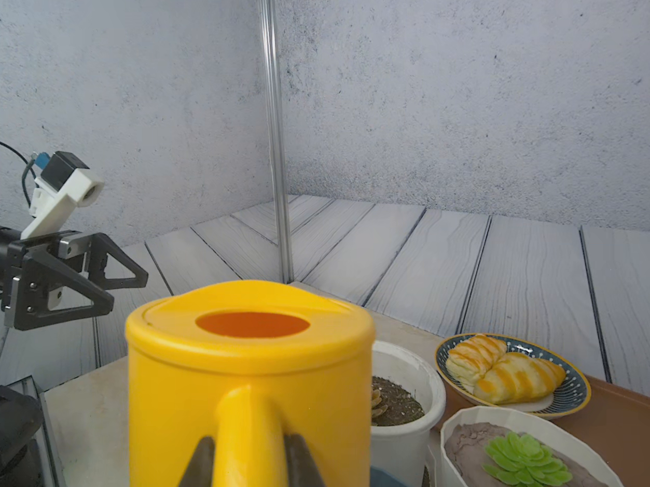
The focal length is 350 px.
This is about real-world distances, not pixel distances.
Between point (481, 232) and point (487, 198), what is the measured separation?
0.122 m

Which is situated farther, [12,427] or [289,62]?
[289,62]

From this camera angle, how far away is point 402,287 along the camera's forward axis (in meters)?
0.831

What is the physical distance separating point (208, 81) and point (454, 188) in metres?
0.724

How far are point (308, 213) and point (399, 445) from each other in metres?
0.793

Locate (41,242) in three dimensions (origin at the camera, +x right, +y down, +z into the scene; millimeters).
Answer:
(-279, -1, 292)

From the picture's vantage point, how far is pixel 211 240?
0.962 metres

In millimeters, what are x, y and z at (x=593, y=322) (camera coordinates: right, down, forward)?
(401, 114, 642)

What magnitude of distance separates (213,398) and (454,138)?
2.993 feet

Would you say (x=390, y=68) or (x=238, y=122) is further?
(x=238, y=122)

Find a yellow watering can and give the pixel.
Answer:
[245, 381]

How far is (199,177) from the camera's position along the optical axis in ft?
3.316

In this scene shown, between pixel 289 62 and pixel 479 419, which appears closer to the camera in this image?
pixel 479 419

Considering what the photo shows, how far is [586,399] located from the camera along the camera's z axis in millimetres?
548

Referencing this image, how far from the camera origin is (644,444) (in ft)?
1.741

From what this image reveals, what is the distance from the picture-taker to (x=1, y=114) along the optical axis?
615 millimetres

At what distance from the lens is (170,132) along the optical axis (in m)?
0.918

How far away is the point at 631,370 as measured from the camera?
0.609 meters
